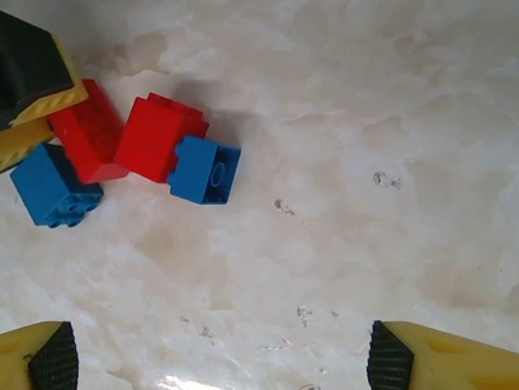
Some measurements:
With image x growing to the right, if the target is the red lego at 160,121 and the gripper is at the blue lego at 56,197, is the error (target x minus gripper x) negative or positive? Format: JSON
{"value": "positive"}
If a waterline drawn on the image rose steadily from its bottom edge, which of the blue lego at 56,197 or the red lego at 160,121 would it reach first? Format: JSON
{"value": "the blue lego"}
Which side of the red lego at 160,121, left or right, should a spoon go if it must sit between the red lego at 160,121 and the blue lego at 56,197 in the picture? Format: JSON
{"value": "left"}
